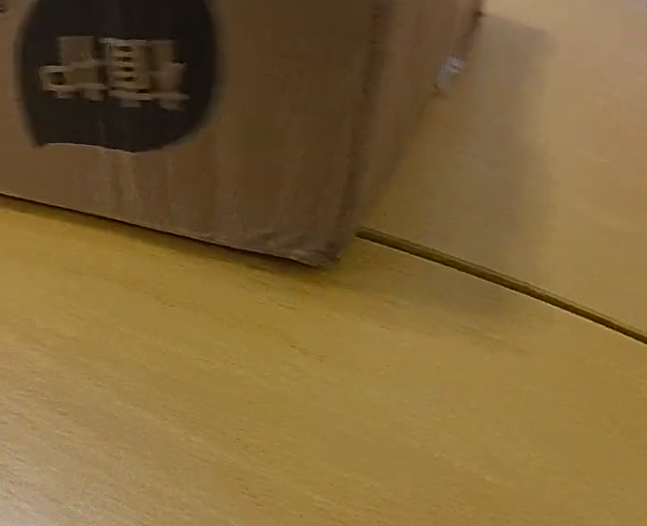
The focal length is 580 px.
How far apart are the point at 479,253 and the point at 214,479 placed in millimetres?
106

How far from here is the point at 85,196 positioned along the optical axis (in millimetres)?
166

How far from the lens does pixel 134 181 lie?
0.514ft

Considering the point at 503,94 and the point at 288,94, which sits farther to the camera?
the point at 503,94

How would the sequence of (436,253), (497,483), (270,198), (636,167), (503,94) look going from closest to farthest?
(497,483) → (270,198) → (436,253) → (636,167) → (503,94)

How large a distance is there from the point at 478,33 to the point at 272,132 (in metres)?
0.27

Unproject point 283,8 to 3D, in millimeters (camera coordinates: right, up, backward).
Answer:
(-7, 54, -115)

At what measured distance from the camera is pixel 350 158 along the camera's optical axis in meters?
0.14

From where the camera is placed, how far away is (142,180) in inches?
6.13

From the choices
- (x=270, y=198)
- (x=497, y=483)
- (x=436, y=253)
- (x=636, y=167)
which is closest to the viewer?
(x=497, y=483)

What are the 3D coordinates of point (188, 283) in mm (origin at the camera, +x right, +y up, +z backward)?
(-37, -5, -156)

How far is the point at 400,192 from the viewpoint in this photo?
0.20 metres

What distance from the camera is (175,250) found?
6.52 inches

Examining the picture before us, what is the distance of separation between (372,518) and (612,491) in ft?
0.20

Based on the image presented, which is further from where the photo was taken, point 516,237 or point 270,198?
point 516,237

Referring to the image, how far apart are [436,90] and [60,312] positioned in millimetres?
191

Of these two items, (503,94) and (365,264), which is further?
(503,94)

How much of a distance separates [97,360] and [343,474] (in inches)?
2.62

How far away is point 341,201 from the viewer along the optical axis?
14.3 centimetres

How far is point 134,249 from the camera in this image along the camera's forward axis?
6.50 inches

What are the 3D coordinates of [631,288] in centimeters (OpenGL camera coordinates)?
(10.1, -0.4, -17.2)

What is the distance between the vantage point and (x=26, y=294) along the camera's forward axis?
15.0 cm

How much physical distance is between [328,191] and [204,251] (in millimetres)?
45
